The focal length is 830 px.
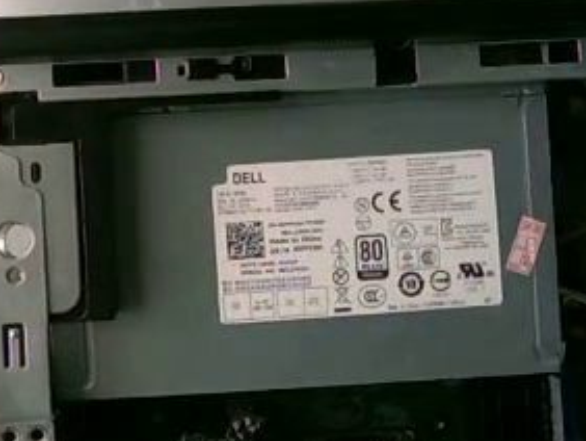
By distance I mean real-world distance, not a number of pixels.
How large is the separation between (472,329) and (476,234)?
0.026m

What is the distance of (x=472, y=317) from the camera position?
0.236 metres

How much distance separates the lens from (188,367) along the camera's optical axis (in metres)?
0.223

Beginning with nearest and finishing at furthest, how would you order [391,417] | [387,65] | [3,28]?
1. [3,28]
2. [387,65]
3. [391,417]

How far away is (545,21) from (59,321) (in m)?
0.148

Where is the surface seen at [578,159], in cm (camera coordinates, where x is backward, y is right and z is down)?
(-39.9, 12.9, -2.9)

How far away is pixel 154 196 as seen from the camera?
219mm

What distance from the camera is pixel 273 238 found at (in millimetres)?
225

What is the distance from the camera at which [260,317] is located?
0.741 feet

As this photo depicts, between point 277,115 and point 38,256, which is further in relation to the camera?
point 277,115

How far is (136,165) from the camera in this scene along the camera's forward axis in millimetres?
217

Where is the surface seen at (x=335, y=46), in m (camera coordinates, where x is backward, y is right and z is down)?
(-0.215, 0.011, -0.045)

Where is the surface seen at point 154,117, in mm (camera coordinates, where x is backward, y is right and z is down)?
(-218, -37, -28)

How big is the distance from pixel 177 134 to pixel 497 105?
0.088 metres

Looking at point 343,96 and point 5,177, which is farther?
point 343,96

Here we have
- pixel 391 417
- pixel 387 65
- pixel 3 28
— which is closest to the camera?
pixel 3 28

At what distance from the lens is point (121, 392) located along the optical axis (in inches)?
8.67

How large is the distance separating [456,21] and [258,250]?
0.259 feet

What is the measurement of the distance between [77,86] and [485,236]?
0.117 m

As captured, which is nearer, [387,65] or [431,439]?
[387,65]

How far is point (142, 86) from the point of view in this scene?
0.208 meters

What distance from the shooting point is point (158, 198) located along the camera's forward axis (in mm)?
219

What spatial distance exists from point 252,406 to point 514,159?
172 mm
